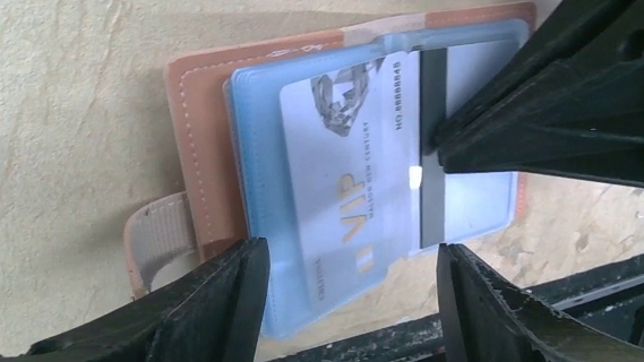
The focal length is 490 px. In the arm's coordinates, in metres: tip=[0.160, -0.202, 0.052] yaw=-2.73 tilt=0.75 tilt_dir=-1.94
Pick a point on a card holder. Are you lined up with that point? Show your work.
Card holder: pixel (311, 289)
Spot straight below the gripper: (316, 221)
Gap right in the image ~ -0.003 m
Gap up in the image ~ -0.026 m
Image right, in the arm's axes = (cos(yaw), sin(yaw)) = (cos(-2.73), sin(-2.73)) = (-0.916, -0.400)
Image up, in the arm's axes = (-sin(yaw), cos(yaw)) = (0.400, -0.916)
Move = gap right * image right + gap up * image up = -0.003 * (-0.916, -0.400) + (-0.026) * (0.400, -0.916) = (-0.008, 0.025) m
Goal = tip + move = (0.160, -0.202) + (-0.008, 0.025) = (0.152, -0.177) m
Length of the move = sqrt((-0.008)**2 + 0.025**2) = 0.026 m
Lined up (within 0.02 m)? 0.026 >= 0.02, so no
